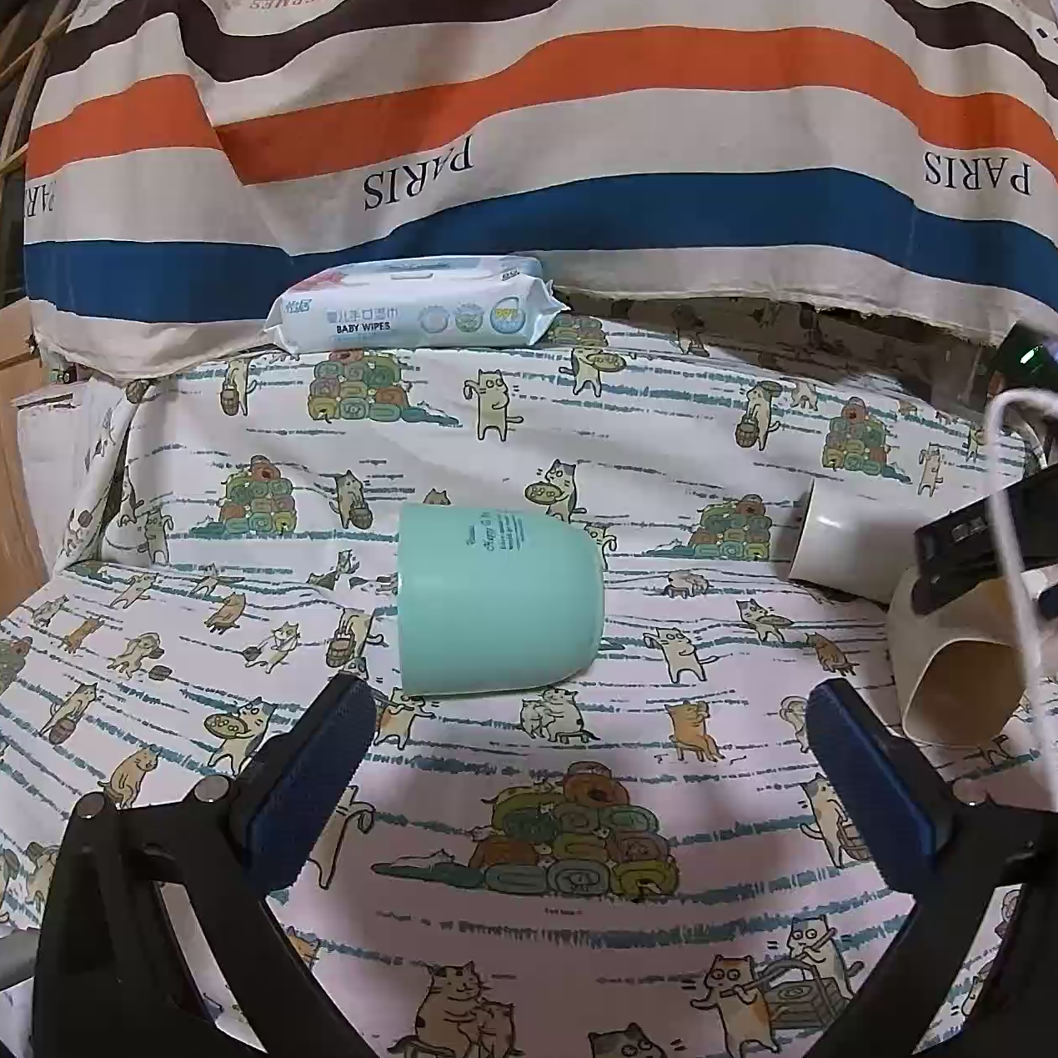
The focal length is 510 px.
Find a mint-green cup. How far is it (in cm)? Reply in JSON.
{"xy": [498, 589], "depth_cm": 20.8}
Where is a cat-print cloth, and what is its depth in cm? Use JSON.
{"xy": [619, 860], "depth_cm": 16.4}
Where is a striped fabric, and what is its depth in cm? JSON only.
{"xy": [860, 141], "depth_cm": 26.3}
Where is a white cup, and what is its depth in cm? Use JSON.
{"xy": [855, 544], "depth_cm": 34.0}
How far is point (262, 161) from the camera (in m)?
0.27
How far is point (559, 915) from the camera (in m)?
0.14
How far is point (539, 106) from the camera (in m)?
0.31
